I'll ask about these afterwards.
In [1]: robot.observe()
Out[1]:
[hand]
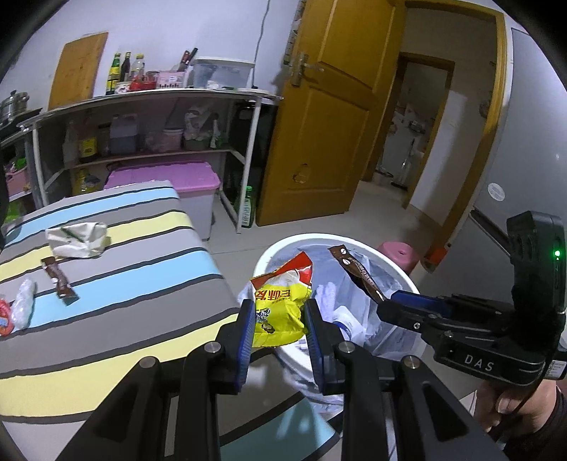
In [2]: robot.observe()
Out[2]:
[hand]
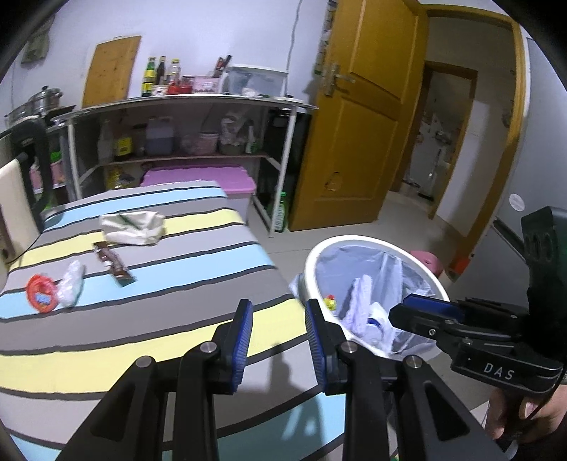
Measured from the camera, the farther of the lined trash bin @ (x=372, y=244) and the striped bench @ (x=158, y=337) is the lined trash bin.
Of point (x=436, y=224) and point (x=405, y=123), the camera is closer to point (x=405, y=123).
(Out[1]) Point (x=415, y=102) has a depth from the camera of 2517 mm.
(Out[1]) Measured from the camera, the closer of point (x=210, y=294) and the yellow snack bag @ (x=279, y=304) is the yellow snack bag @ (x=279, y=304).
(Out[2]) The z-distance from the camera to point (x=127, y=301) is 181 mm.
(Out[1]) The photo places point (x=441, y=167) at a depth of 1848 mm.
